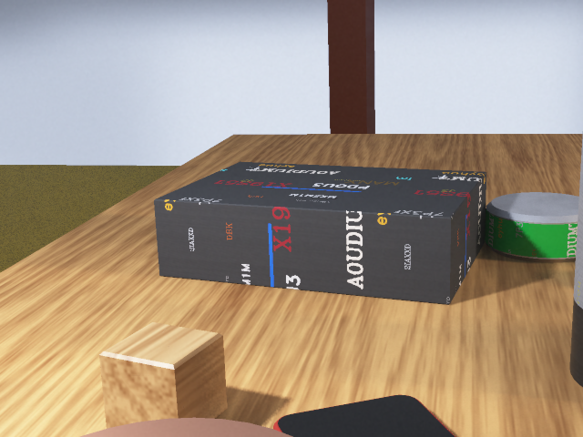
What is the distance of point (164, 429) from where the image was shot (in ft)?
0.369

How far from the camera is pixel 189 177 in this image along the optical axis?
0.942 meters

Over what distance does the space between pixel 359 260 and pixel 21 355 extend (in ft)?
0.708

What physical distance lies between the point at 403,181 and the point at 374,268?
103 millimetres

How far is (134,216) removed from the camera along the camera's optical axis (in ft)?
2.553

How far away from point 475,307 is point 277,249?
5.34 inches

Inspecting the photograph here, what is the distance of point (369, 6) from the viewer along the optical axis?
290.1cm

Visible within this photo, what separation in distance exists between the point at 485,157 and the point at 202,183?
48.2cm

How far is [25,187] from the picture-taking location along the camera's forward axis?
4.599 m

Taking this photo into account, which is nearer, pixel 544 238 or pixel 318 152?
pixel 544 238

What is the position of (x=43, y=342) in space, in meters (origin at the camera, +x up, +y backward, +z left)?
(-0.073, -0.489, 0.147)

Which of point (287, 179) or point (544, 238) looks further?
point (287, 179)

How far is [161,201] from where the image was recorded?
0.585 meters

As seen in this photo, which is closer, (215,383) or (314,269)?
(215,383)

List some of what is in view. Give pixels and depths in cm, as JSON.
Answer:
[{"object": "box", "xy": [326, 229], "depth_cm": 54.4}, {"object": "cube", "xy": [164, 375], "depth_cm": 35.8}]

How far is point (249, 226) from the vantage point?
56.4 centimetres

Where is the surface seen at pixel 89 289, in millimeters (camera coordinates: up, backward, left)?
(-49, -580, 141)

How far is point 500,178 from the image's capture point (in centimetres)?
88.3
